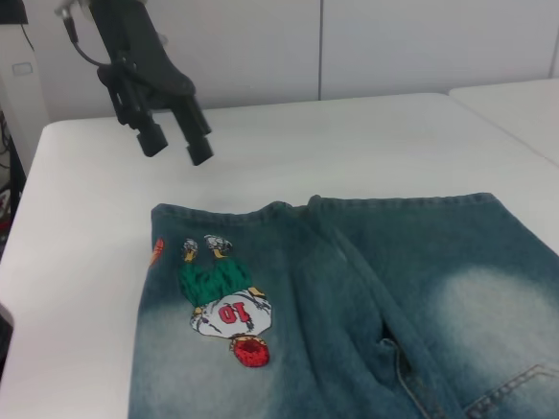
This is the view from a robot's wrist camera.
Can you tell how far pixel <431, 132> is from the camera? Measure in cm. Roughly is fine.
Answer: 74
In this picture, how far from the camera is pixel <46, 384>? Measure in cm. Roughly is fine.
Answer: 38
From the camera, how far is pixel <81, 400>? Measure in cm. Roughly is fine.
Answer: 37
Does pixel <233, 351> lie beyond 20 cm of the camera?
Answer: yes
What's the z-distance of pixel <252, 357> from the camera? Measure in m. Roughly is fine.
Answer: 0.39
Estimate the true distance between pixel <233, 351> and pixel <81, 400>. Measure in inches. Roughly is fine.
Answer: 4
